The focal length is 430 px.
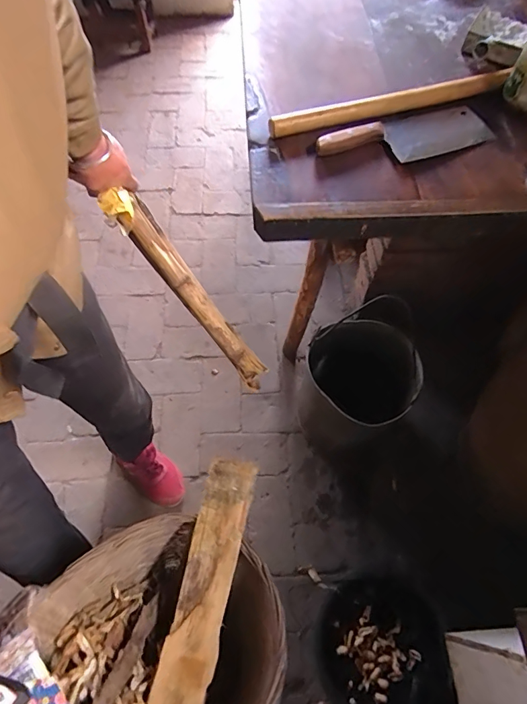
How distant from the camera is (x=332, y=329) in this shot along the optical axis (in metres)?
1.029

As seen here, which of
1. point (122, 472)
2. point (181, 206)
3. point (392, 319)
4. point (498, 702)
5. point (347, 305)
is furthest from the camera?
point (181, 206)

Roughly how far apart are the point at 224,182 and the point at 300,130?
44.57 inches

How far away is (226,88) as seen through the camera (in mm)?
2055

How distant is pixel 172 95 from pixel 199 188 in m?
0.686

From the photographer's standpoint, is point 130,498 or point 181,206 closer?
point 130,498

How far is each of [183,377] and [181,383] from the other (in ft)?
0.061

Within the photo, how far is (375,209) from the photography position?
644mm

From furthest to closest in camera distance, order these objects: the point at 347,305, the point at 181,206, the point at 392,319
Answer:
the point at 181,206 > the point at 347,305 > the point at 392,319

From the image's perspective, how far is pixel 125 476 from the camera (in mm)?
1171

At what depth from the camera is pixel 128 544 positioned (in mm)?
739

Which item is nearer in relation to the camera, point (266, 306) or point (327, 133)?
point (327, 133)

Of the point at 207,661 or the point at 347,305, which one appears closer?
the point at 207,661

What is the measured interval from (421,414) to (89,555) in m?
0.877

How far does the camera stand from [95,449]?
1.201 meters

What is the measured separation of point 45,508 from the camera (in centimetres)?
71.4

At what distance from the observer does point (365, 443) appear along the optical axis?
3.989 feet

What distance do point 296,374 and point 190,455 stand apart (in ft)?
1.292

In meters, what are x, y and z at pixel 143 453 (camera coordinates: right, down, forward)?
(-0.309, 0.263, 1.112)

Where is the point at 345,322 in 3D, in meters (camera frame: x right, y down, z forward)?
(0.196, -0.070, 1.030)

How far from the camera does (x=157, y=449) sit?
46.24 inches

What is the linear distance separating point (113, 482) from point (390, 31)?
4.035ft

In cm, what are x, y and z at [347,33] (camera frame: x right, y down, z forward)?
(17.1, -65.0, 88.2)
